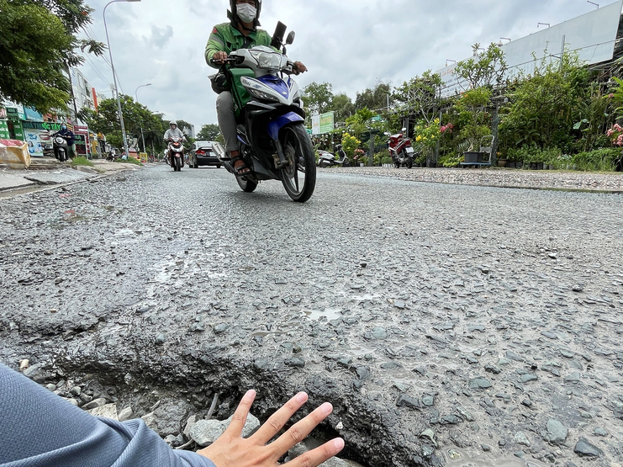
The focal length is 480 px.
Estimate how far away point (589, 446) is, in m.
1.29
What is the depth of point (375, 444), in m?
1.34
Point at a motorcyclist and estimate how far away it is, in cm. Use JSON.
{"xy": [230, 42], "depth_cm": 393.6}
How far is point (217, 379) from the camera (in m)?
1.52
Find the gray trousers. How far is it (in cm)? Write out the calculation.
Position in the image: (227, 120)
Opposite edges: (222, 92), (233, 150)
Span in the image = √((233 − 222)² + (150 − 92)²) = 59 px
True span ≈ 49.8 cm
Depth = focal length × true span / span in the image = 480 × 49.8 / 59 = 405.2 cm
